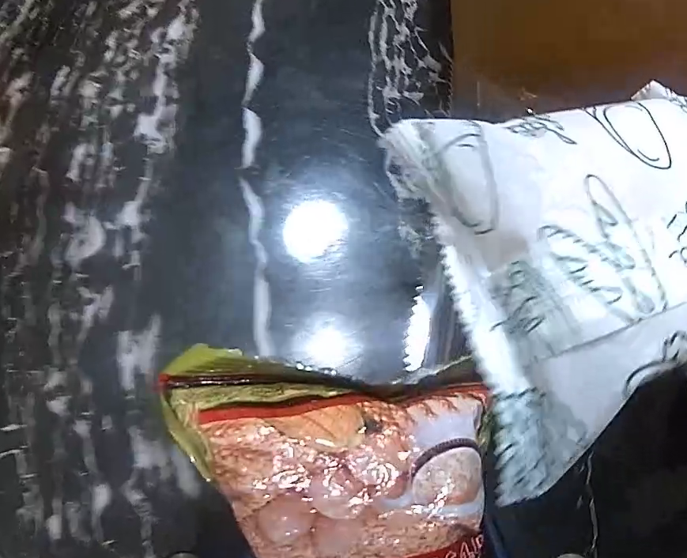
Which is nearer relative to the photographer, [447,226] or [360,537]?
[360,537]

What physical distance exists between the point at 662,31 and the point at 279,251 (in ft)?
0.47

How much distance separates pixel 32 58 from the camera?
0.601 feet

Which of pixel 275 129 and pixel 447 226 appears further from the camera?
pixel 275 129

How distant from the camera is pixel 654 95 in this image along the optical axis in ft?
0.33

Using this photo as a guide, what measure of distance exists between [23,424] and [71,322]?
0.04 meters

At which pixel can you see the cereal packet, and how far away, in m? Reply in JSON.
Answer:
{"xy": [358, 492], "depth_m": 0.073}

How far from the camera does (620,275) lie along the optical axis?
3.26 inches

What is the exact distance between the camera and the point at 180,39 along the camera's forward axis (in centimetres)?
18.4

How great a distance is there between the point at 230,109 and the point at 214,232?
0.05 m

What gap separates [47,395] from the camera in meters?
0.13

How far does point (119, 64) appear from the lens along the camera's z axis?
0.589 ft

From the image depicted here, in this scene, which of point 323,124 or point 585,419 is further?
point 323,124

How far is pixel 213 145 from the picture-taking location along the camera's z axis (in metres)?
0.17

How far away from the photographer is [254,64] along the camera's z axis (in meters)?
0.18

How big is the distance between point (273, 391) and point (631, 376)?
0.07m

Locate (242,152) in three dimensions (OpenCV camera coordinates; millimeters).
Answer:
(-35, -45, 164)

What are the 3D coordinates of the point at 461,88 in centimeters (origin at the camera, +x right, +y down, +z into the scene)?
(4.3, -7.2, 16.9)
